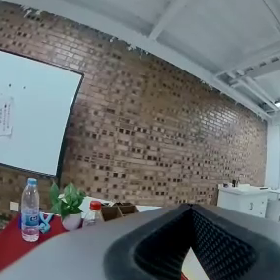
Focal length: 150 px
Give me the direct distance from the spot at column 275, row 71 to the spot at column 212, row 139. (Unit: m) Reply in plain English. The distance separating the spot at column 275, row 71 and the spot at column 212, row 139 is roughly 1.61 meters.
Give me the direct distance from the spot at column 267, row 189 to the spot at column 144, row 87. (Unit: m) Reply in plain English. The distance separating the spot at column 267, row 189 and the spot at column 144, row 87 is roughly 2.94 meters.
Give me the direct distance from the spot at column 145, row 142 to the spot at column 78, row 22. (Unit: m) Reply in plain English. The distance separating the spot at column 145, row 142 and the spot at column 78, row 22 is roughly 1.72 meters.
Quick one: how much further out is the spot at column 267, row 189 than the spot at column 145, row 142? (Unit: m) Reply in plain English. The depth of the spot at column 267, row 189 minus the depth of the spot at column 145, row 142 comes out to 0.30 meters.
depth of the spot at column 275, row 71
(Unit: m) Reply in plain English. The distance from the camera to the spot at column 275, row 71 is 1.63 meters.
